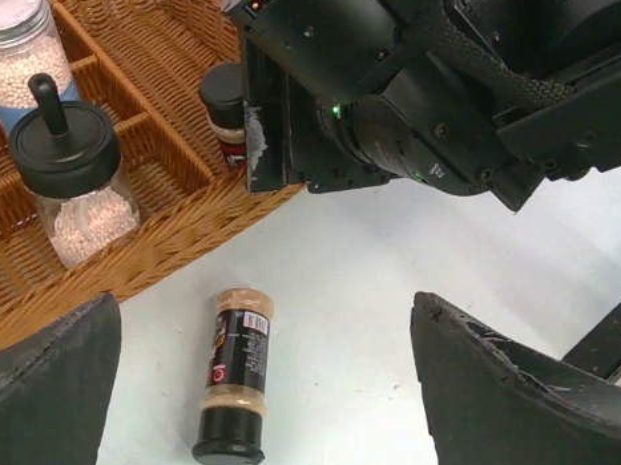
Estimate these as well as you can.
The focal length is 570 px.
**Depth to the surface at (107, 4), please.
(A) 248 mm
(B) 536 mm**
B

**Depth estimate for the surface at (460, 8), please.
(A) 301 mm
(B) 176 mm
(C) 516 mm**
B

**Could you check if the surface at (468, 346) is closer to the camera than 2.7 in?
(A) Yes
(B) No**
B

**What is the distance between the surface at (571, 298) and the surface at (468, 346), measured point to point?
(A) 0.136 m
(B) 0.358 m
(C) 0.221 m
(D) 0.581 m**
B

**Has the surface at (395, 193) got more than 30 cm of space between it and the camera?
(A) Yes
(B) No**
A

